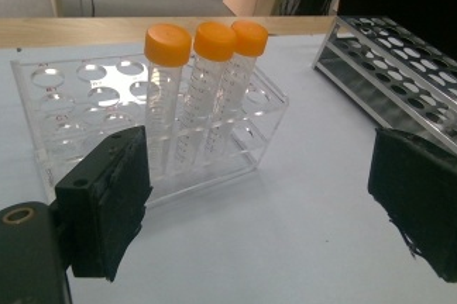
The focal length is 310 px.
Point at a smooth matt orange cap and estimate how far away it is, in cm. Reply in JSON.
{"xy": [251, 33], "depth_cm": 16.0}
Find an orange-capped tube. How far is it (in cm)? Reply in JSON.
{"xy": [167, 49], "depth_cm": 13.4}
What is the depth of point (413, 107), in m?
0.310
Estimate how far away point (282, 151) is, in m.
0.284
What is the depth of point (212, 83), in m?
0.165
